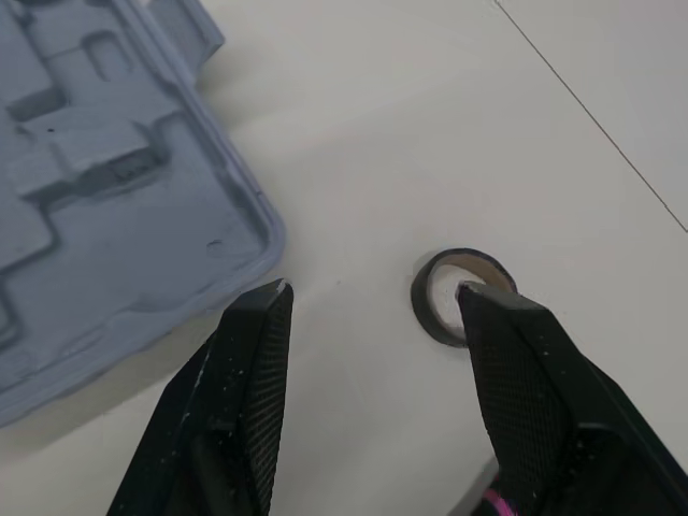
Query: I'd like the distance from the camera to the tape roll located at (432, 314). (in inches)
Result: 6.6 inches
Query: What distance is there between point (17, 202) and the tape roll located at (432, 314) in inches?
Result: 6.2 inches
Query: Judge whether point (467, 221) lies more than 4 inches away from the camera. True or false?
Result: true
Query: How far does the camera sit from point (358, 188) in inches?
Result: 7.2 inches
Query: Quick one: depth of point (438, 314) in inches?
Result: 6.6 inches
